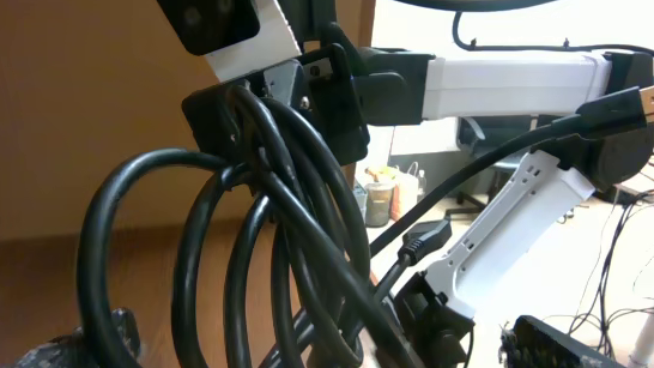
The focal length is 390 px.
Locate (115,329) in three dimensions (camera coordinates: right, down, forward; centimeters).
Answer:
(-4.5, 3.1, 8.2)

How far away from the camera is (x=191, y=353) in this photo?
9.2cm

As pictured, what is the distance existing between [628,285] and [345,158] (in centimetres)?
203.7

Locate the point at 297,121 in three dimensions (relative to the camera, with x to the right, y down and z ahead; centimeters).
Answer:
(-0.9, -1.8, 11.5)

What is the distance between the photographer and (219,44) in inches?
8.29

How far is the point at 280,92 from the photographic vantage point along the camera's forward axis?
0.19 m

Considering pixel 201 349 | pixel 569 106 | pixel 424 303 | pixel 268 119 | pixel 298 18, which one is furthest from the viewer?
pixel 201 349

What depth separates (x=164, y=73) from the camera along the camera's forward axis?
2.581ft

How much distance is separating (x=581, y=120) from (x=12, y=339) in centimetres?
80.1

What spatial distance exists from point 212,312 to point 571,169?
0.56 m

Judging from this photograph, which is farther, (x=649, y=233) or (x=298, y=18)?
(x=649, y=233)

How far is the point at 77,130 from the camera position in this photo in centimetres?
79.4

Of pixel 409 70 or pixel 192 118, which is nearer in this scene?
pixel 192 118

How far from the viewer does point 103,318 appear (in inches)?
3.06

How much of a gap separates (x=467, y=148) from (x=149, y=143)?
2169 mm

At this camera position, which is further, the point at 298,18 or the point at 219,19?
the point at 298,18

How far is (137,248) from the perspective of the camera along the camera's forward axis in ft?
2.68

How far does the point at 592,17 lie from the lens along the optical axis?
206.1cm

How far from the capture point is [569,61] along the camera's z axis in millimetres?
344

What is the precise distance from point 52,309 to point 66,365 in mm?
729

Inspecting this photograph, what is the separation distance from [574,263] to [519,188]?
6.456 ft

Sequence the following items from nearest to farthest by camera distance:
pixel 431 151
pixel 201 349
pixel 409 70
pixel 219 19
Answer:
pixel 219 19 < pixel 409 70 < pixel 201 349 < pixel 431 151

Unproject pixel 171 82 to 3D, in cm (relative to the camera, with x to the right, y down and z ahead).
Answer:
(-31.5, -20.6, 79.6)
